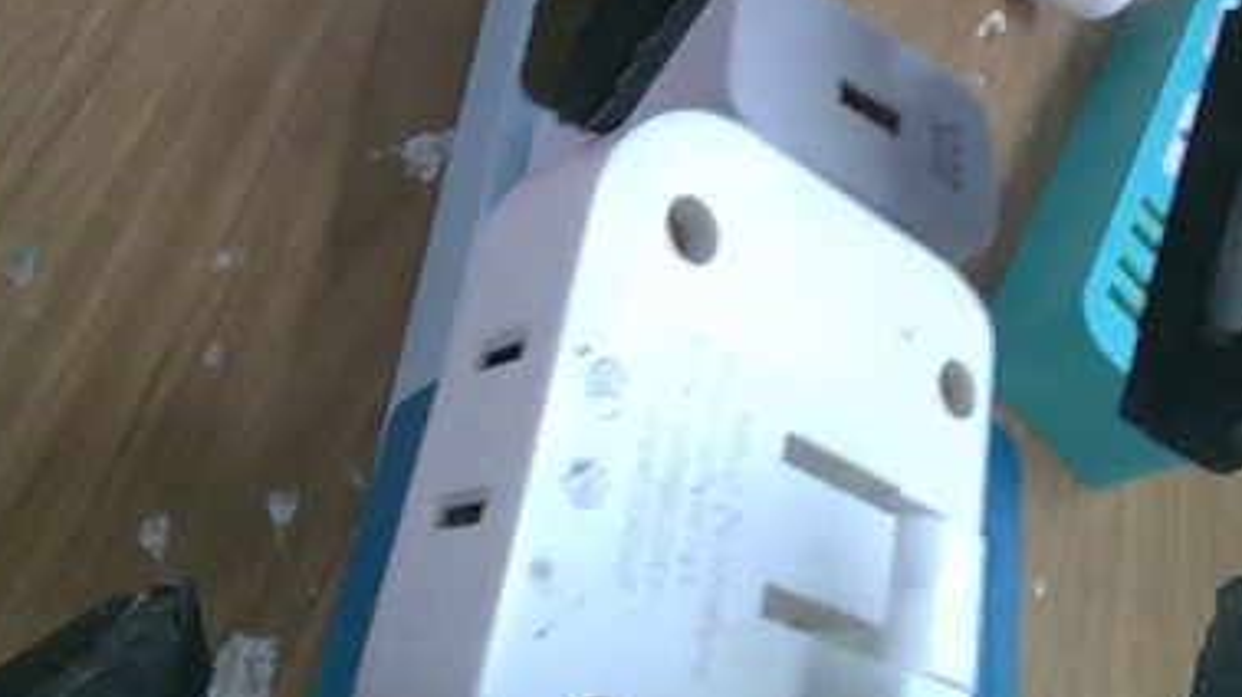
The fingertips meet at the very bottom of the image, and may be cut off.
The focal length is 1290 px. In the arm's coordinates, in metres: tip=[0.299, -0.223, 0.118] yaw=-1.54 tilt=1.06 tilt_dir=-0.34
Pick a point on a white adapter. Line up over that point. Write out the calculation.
White adapter: at (665, 695)
Where the gripper would land: (695, 670)
Error right in the image ~ -0.004 m
Error up in the image ~ -0.002 m
Image right, in the arm's axes = (cos(yaw), sin(yaw)) = (cos(-1.54), sin(-1.54)) = (0.031, -1.000)
Image up, in the arm's axes = (-sin(yaw), cos(yaw)) = (1.000, 0.031)
Move = error right * image right + error up * image up = -0.004 * (0.031, -1.000) + (-0.002) * (1.000, 0.031) = (-0.002, 0.004) m
New position = tip + move = (0.299, -0.223) + (-0.002, 0.004) = (0.297, -0.219) m
Length of the move = sqrt((-0.002)**2 + 0.004**2) = 0.004 m
Lined up already (within 0.02 m)? 0.004 < 0.02, so yes
